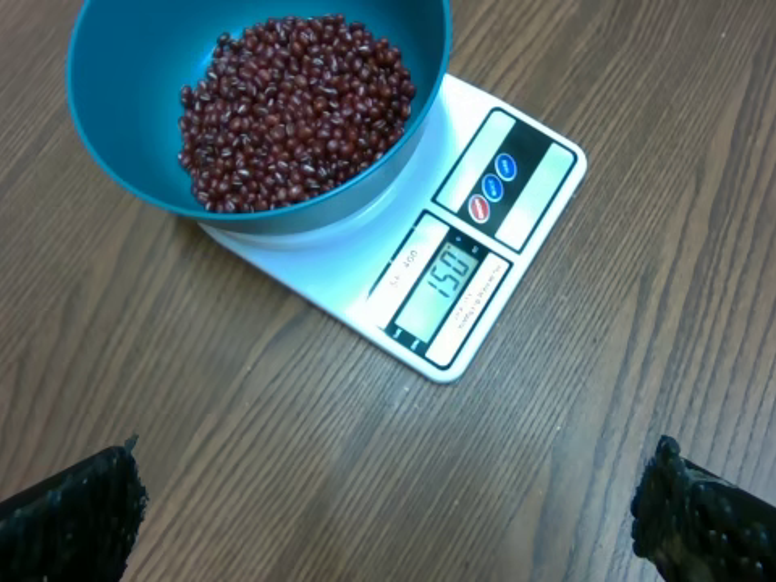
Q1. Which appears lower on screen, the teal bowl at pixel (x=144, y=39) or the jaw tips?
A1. In the image, the jaw tips appear lower than the teal bowl at pixel (x=144, y=39).

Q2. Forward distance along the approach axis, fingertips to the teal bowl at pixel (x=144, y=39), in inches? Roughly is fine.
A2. 9 in forward.

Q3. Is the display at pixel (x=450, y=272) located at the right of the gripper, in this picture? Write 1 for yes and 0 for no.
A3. 1

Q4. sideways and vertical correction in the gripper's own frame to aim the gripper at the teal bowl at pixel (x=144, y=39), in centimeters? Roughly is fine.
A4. It's 13 cm left and 7 cm up.

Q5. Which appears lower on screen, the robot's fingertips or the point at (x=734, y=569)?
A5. The point at (x=734, y=569) is lower in the 2D image.

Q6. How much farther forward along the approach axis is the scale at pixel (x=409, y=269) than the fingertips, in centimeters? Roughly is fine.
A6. 18 cm from the fingertips.

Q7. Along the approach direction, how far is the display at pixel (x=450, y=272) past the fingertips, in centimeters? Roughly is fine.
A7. Still 18 cm.

